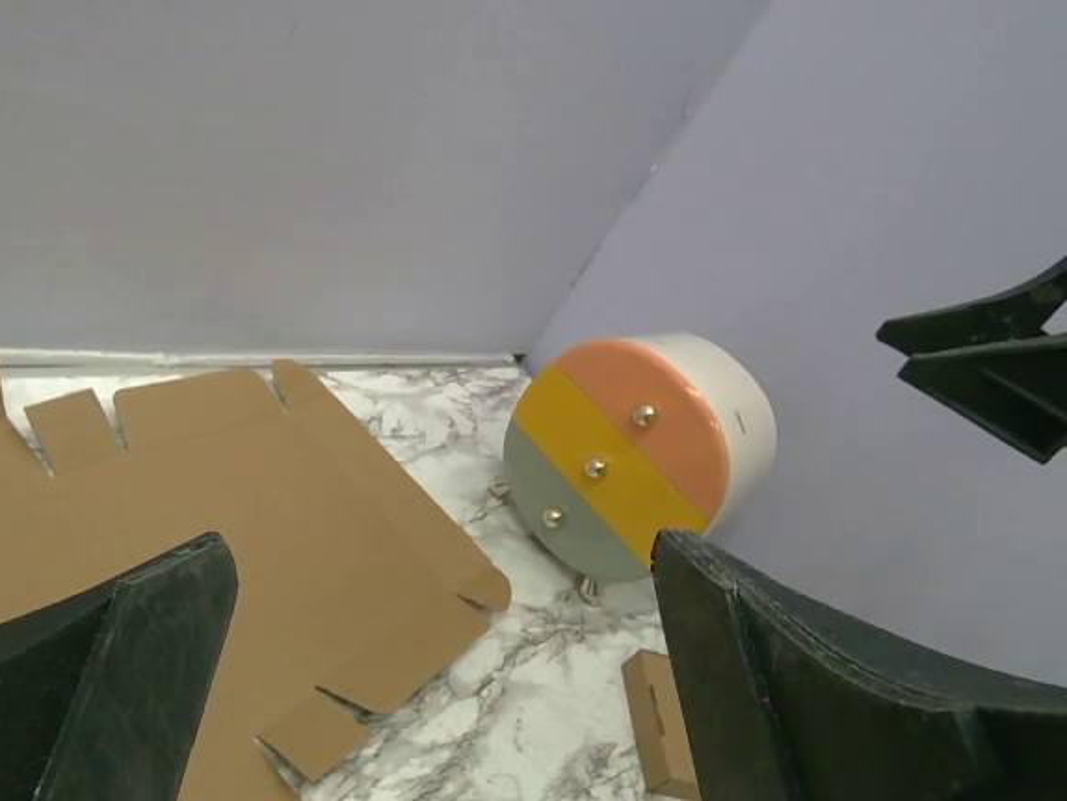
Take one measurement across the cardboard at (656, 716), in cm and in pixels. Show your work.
Real size ≈ 13.5 cm
Edges: (643, 650), (673, 796)
Size in the image = √((673 − 643)² + (796 − 650)²) = 149 px
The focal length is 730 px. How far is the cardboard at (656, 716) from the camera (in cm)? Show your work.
Depth = focal length × real size / size in the image = 730 × 13.5 / 149 = 66.1 cm
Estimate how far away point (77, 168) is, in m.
0.55
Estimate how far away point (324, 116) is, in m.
0.64
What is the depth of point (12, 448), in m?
0.56
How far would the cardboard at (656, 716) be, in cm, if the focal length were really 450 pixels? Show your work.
Depth = focal length × real size / size in the image = 450 × 13.5 / 149 = 40.8 cm
